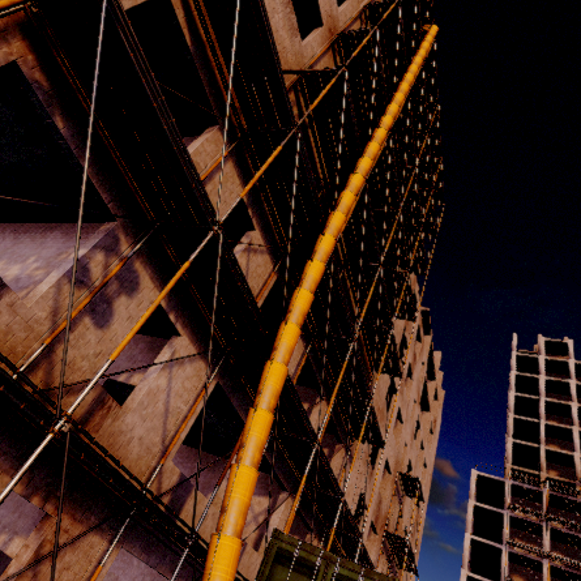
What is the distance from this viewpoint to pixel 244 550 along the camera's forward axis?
42.5ft

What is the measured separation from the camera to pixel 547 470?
211 ft

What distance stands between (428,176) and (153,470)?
24262mm

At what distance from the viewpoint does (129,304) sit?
8054 millimetres

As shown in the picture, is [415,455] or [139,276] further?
[415,455]

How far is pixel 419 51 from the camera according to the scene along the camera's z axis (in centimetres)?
1906

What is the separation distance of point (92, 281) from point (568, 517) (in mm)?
68530

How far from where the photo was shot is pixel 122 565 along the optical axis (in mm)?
15483

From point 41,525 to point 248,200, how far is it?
843 cm

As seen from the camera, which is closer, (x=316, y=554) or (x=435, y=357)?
(x=316, y=554)

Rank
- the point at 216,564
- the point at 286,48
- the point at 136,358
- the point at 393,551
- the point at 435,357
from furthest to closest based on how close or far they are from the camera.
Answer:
the point at 435,357 > the point at 393,551 > the point at 286,48 > the point at 136,358 > the point at 216,564

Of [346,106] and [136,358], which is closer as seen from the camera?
[136,358]

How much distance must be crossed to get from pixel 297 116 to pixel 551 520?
5915 centimetres

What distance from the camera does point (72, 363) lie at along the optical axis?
7.05 metres

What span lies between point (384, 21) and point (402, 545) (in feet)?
103

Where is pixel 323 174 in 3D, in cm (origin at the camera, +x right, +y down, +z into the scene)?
(116, -432, 1530)

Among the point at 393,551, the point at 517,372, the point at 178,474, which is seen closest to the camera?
the point at 178,474

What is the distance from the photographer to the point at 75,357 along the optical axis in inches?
279

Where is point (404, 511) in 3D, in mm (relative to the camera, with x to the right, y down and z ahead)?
(9145, 17924, 35888)

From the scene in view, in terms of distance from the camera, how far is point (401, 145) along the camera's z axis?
72.2 feet

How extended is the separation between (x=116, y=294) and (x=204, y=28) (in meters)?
6.16

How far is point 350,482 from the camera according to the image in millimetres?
22042

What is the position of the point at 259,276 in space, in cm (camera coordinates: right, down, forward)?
(-96, -45, 1233)
